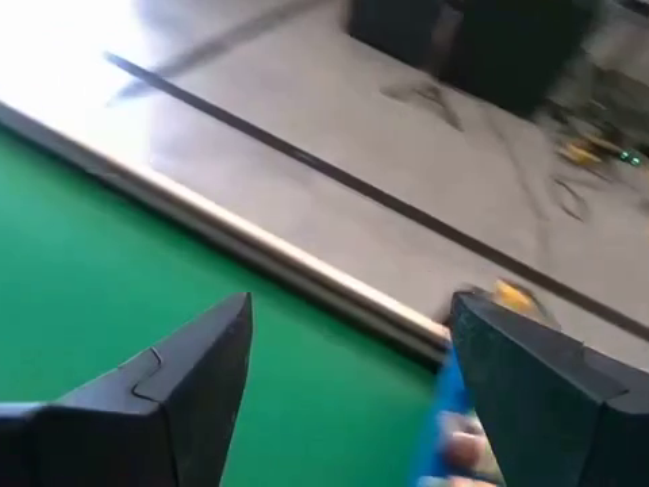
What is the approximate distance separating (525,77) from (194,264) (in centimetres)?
230.1

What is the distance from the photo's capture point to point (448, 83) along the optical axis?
2.323 m

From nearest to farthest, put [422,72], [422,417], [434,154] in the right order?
[422,417] < [434,154] < [422,72]

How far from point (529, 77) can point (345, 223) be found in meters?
1.346

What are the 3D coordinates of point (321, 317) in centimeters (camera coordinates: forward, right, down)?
(32.0, -0.3, 5.3)

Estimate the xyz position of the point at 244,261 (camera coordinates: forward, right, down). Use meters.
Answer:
(0.332, -0.061, 0.014)

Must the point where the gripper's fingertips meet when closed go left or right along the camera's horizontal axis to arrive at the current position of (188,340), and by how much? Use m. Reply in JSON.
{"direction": "left", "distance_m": 0.034}

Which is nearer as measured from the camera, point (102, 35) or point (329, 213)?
point (329, 213)

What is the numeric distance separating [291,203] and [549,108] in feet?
5.650

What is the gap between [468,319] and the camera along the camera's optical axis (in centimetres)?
9.7

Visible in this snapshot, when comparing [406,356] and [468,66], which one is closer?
[406,356]

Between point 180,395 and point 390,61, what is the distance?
8.491 feet

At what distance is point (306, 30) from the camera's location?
2453 mm

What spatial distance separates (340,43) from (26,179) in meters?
2.353

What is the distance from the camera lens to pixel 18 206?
32.5 cm

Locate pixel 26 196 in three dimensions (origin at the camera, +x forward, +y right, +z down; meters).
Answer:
(0.332, -0.228, -0.036)

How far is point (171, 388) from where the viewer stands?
0.062 m

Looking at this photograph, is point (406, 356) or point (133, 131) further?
point (133, 131)

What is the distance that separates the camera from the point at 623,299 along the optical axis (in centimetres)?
159.5

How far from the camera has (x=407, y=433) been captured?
0.277 metres

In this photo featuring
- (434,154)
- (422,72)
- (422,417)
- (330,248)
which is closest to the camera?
(422,417)

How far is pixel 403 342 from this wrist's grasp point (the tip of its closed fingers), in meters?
0.206

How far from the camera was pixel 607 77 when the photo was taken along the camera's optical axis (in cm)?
265.9

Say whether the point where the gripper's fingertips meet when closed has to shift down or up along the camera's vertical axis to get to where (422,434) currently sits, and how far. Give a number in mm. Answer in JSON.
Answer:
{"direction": "down", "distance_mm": 103}

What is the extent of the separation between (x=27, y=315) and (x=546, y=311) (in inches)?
60.70

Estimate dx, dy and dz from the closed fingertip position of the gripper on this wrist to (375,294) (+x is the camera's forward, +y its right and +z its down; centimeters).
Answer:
(22.1, 2.8, 2.0)

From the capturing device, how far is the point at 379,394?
11.43 inches
